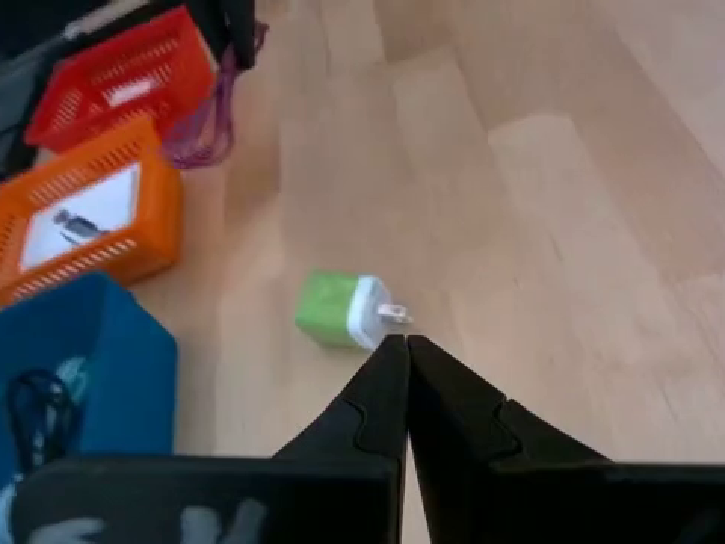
### I want to know how far pixel column 411, row 91 is from the camera. (in centimetres) Tell me briefly.
Looks like 35.2 centimetres.

### Which has more distance from the camera: pixel column 612, row 256 or pixel column 92, row 210? Answer in a sentence.
Pixel column 92, row 210 is more distant.

### Depth estimate for pixel column 577, row 153, please. (in centimetres) Answer in a sentence.
I'd estimate 27.5 centimetres.

### Estimate, in the real 3D scene, the distance from pixel column 330, row 138 to pixel column 92, row 210. (in centimetres) Answer in a sentence.
I get 18.5 centimetres.

### distance from pixel column 650, row 179 to pixel column 411, row 91 in centimetres? Tell me briefly.
Around 17.1 centimetres, point to point.

### How much extra depth does pixel column 330, row 138 have over pixel column 650, row 179 in centimetres? Tell me briefly.
Around 10.5 centimetres deeper.

### What is the distance between the camera and pixel column 236, row 151 in centimetres? Answer in a sentence.
Its depth is about 39.0 centimetres.

### I'd like to know the distance between pixel column 577, row 153 and pixel column 236, row 151. (in centimetres) Answer in a sentence.
I'd say 25.1 centimetres.

